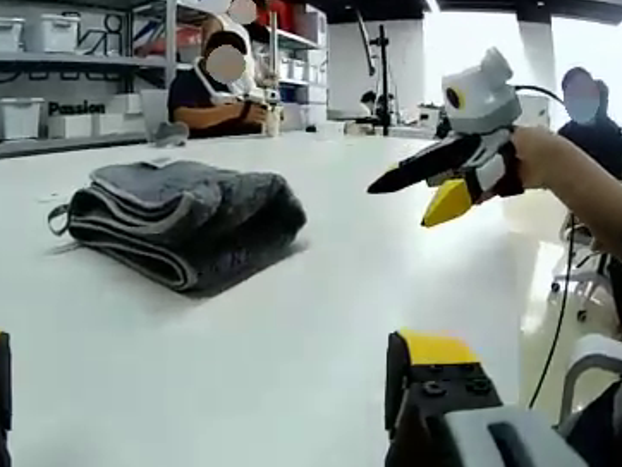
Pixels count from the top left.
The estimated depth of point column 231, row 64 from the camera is 168.4 cm.
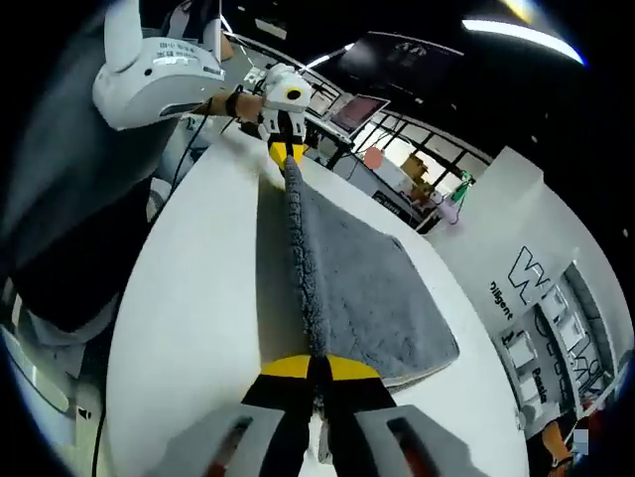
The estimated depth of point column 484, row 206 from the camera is 205.3 cm.
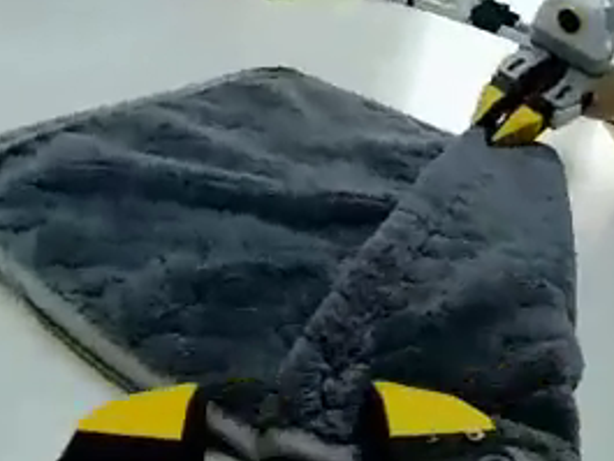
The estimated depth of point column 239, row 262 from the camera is 17.5 cm.
